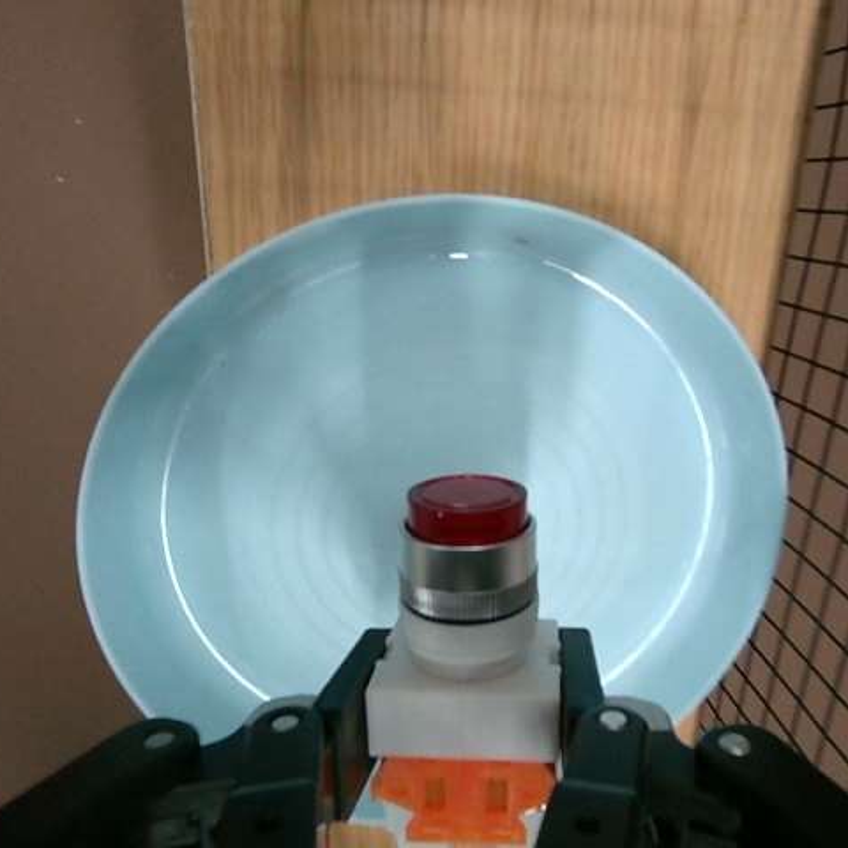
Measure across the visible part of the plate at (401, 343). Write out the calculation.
Actual size ≈ 17.3 cm
Edge pixels: (83, 478), (781, 447)
Apparent size = sqrt((781 - 83)^2 + (478 - 447)^2) = 699 px
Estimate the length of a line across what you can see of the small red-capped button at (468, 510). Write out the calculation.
Actual size ≈ 2.3 cm
Edge pixels: (408, 510), (525, 510)
Apparent size = 525 - 408 = 117 px
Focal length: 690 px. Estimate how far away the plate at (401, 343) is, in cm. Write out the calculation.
Distance = focal length * actual size / apparent size = 690 * 17.3 / 699 = 17.1 cm
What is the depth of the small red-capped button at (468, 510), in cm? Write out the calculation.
Distance = focal length * actual size / apparent size = 690 * 2.3 / 117 = 13.6 cm
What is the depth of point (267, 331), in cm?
16.4
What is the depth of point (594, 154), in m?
0.172
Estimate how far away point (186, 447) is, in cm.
17.0
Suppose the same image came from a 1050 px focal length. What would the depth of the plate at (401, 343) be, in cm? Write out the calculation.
Distance = focal length * actual size / apparent size = 1050 * 17.3 / 699 = 26.0 cm
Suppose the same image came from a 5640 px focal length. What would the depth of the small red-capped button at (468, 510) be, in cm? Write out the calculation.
Distance = focal length * actual size / apparent size = 5640 * 2.3 / 117 = 110.9 cm
